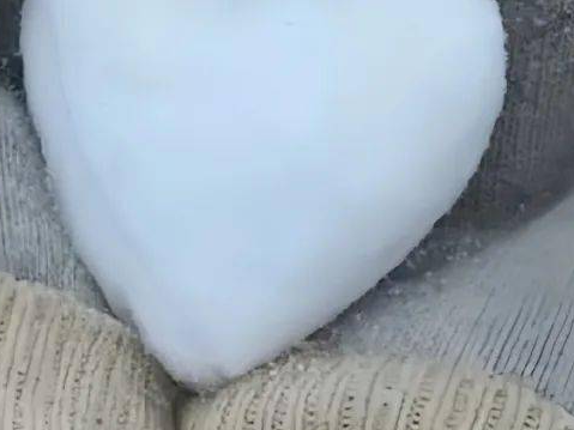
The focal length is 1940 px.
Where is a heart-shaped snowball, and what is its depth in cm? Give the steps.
Pixel: (252, 117)
Edge pixels: (50, 168), (501, 52)
Size in pixels = √((501 − 50)² + (168 − 52)²) = 466 px
Physical size ≈ 12.3 cm
Depth = focal length × physical size ÷ size in pixels = 1940 × 12.3 ÷ 466 = 51.2 cm
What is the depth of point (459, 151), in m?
0.519
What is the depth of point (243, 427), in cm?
51.2
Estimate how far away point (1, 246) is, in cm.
52.5
